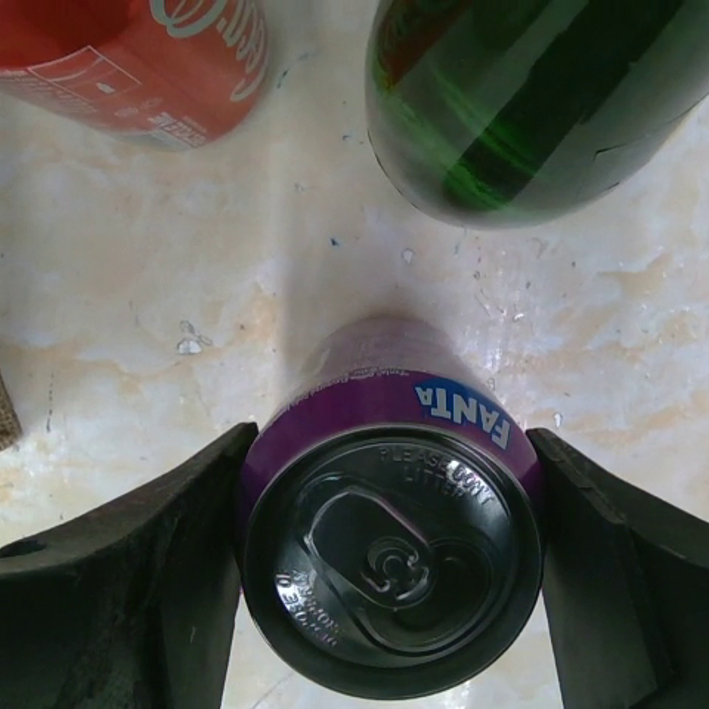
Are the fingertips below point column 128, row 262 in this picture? yes
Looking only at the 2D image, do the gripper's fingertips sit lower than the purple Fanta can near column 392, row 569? no
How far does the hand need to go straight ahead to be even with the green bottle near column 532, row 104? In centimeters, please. 0.9 cm
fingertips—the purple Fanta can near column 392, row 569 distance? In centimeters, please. 4.9 cm
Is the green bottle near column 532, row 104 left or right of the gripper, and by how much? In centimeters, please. 2.2 cm to the right
